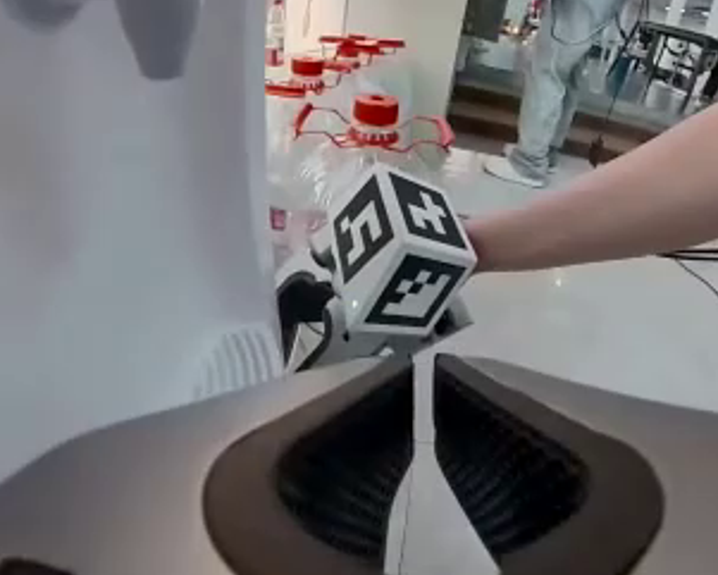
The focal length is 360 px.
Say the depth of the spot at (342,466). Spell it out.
Ninety-two millimetres
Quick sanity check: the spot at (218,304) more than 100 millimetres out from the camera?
Yes
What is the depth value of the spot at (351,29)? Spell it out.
One thousand sixty-one millimetres
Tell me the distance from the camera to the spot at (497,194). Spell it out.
One thousand four hundred eighteen millimetres
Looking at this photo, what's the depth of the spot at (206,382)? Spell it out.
Two hundred fifteen millimetres
